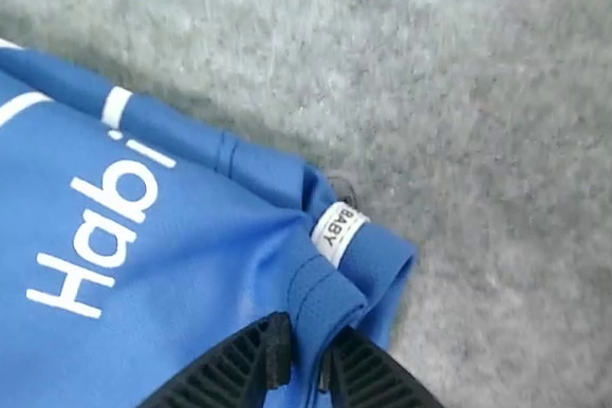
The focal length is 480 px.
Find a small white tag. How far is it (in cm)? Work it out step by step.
Pixel: (340, 222)
Endpoints: (319, 221), (350, 241)
Apparent size = sqrt((350 - 319)^2 + (241 - 221)^2) = 37 px
Physical size: about 1.1 cm
Distance from the camera = focal length * physical size / apparent size = 480 * 1.1 / 37 = 14.3 cm
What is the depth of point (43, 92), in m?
0.12
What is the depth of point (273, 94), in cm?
14.0
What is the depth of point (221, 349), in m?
0.11
